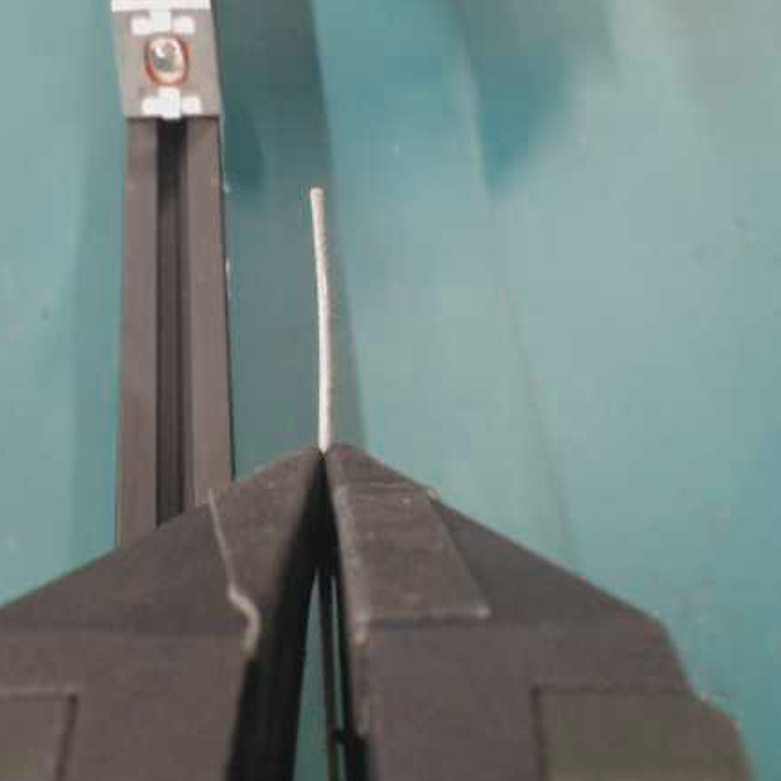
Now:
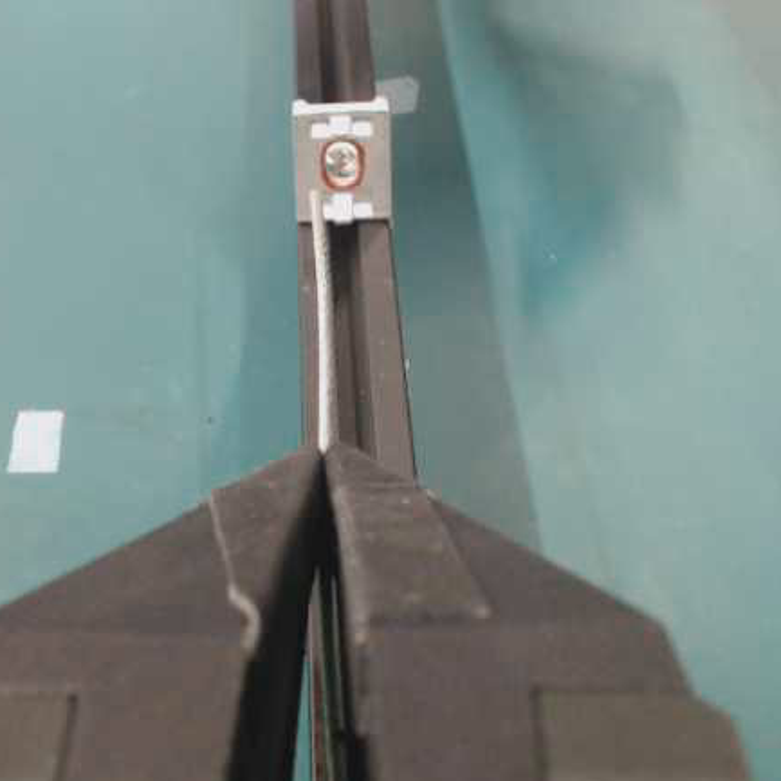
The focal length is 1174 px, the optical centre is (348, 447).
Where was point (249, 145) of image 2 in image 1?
[92, 24]
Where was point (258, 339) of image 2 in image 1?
[95, 233]
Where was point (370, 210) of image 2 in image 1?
[199, 106]
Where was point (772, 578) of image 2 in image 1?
[581, 473]
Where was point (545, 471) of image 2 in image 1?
[373, 369]
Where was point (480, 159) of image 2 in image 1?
[328, 45]
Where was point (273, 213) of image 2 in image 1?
[114, 99]
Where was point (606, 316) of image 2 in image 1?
[443, 213]
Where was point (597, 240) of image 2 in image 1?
[440, 134]
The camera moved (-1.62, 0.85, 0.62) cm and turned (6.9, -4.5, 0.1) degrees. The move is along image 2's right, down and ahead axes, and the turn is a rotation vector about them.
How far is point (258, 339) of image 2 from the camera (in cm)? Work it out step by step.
Match in image 1: (95, 233)
Lens distortion: small
Without the rotation = (95, 233) rotated by (-6.9, 4.5, -0.1) degrees = (193, 379)
Shift in x = 193 − 258 = -65 px
Pixels from centre = 193 − 348 = -155 px
Depth = (focal length × move right − pixels from centre × move ahead) / shift = (1174 × (-1.62) − (-155) × 0.62) / (-65) = (-1901.88 − (-96.1)) / (-65) = -1805.78 / (-65) = 27.8 cm
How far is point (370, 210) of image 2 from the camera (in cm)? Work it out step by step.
Match in image 1: (199, 106)
Lens distortion: small
Without the rotation = (199, 106) rotated by (-6.9, 4.5, -0.1) degrees = (294, 257)
Shift in x = 294 − 370 = -76 px
Pixels from centre = 294 − 348 = -54 px
Depth = (focal length × move right − pixels from centre × move ahead) / shift = (1174 × (-1.62) − (-54) × 0.62) / (-76) = (-1901.88 − (-33.48)) / (-76) = -1868.4 / (-76) = 24.6 cm
